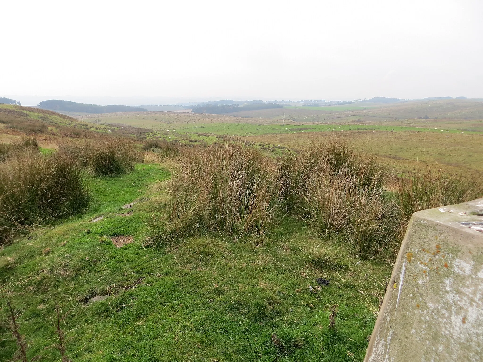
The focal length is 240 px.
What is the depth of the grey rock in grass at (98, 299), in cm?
286.9
